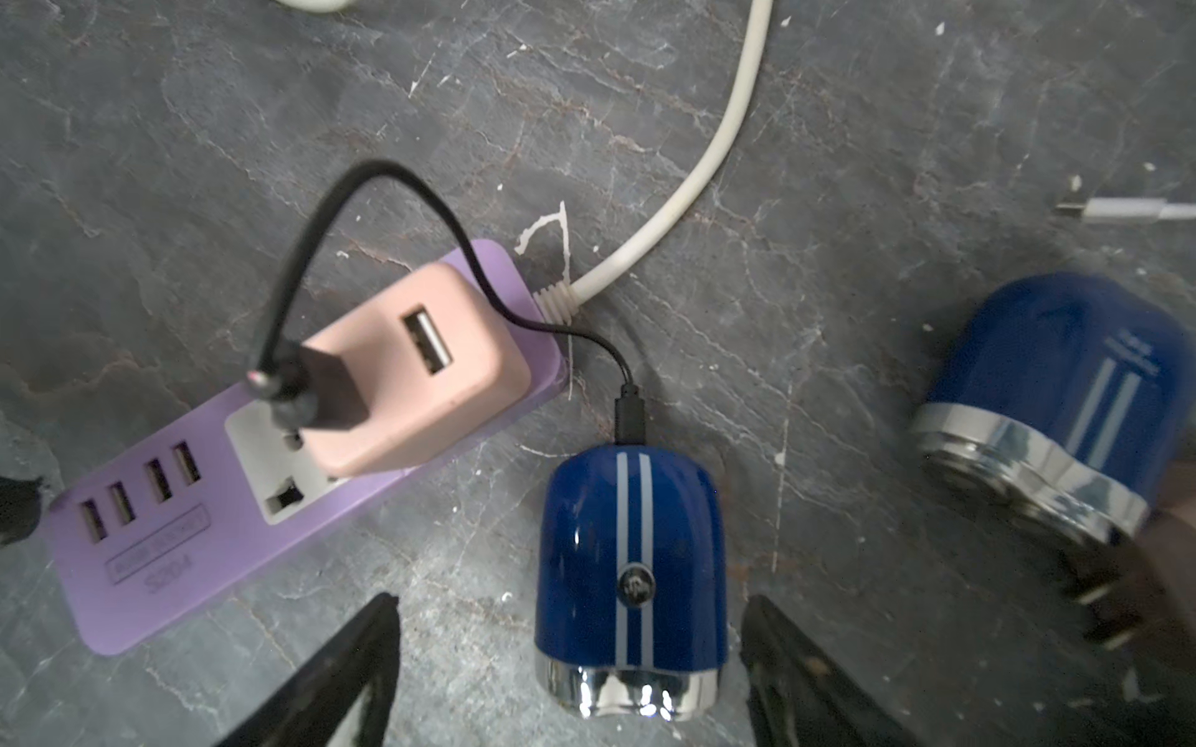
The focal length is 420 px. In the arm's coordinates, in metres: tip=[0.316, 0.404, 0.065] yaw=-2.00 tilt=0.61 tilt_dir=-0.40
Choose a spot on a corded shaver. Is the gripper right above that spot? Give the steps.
Corded shaver: at (631, 569)
Spot straight below the gripper: (580, 584)
Gap right in the image ≈ 0.014 m
Gap up in the image ≈ 0.003 m
Image right, in the arm's axes = (cos(yaw), sin(yaw)) = (cos(-2.00), sin(-2.00)) = (-0.416, -0.909)
Image up, in the arm's axes = (-sin(yaw), cos(yaw)) = (0.909, -0.416)
Move = gap right * image right + gap up * image up = 0.014 * (-0.416, -0.909) + 0.003 * (0.909, -0.416) = (-0.003, -0.014) m
Target = tip + move = (0.316, 0.404) + (-0.003, -0.014) = (0.313, 0.390) m
Distance to move = sqrt((-0.003)^2 + (-0.014)^2) = 0.014 m
Lined up (within 0.02 m)? 0.014 < 0.02, so yes
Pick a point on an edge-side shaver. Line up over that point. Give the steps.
Edge-side shaver: at (1048, 413)
Spot straight below the gripper: (580, 584)
Gap right in the image ≈ 0.126 m
Gap up in the image ≈ 0.044 m
Image right, in the arm's axes = (cos(yaw), sin(yaw)) = (cos(-2.00), sin(-2.00)) = (-0.416, -0.909)
Image up, in the arm's axes = (-sin(yaw), cos(yaw)) = (0.909, -0.416)
Move = gap right * image right + gap up * image up = 0.126 * (-0.416, -0.909) + 0.044 * (0.909, -0.416) = (-0.012, -0.133) m
Target = tip + move = (0.316, 0.404) + (-0.012, -0.133) = (0.304, 0.271) m
Distance to move = sqrt((-0.012)^2 + (-0.133)^2) = 0.134 m
Lined up already (within 0.02 m)? 0.134 >= 0.02, so no
